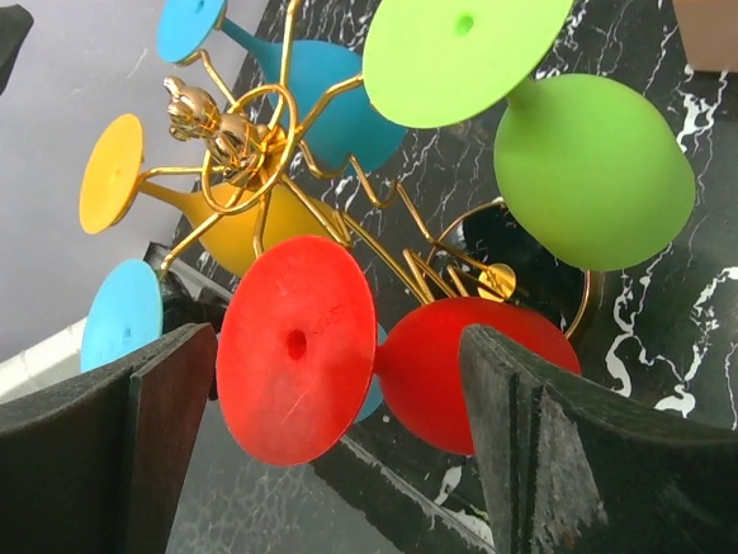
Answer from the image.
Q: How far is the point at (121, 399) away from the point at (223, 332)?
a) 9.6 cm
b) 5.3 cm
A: a
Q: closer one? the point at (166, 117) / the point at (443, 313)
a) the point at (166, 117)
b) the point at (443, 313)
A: b
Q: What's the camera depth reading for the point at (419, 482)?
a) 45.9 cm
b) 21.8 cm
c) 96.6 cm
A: a
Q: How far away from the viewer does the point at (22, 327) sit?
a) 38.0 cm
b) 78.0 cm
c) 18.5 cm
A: b
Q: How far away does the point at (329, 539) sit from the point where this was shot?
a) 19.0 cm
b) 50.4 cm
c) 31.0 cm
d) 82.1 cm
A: b
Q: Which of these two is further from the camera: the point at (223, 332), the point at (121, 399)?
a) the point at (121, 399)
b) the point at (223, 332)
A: b
